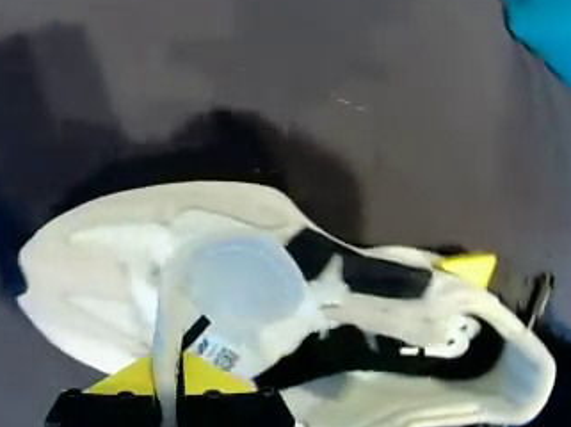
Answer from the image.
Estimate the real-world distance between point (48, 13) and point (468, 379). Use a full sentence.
Between point (48, 13) and point (468, 379), the distance is 35.2 centimeters.
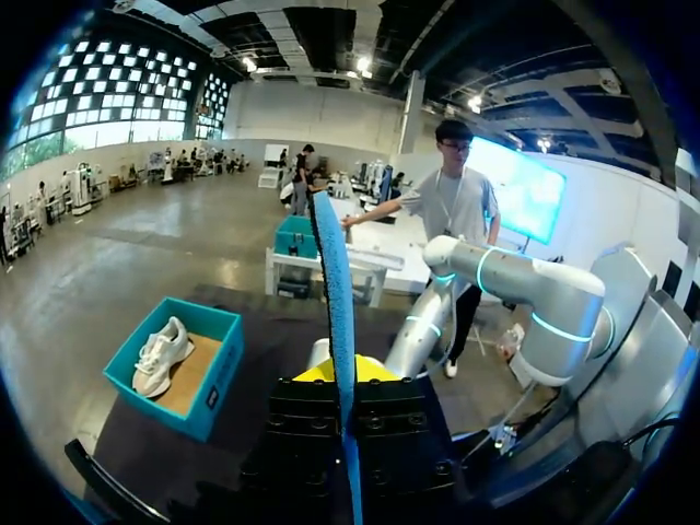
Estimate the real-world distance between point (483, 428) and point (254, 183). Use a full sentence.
Between point (483, 428) and point (254, 183), the distance is 784.4 centimeters.
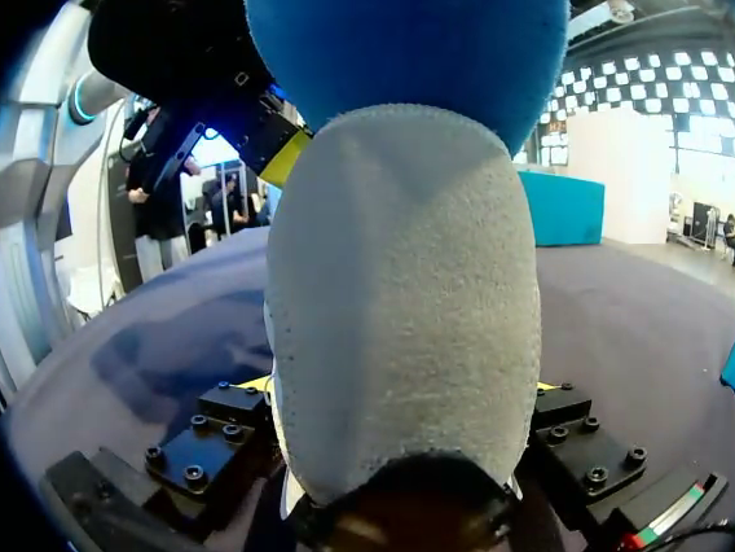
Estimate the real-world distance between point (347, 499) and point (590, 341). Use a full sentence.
Between point (347, 499) and point (590, 341), the distance is 20.8 centimeters.
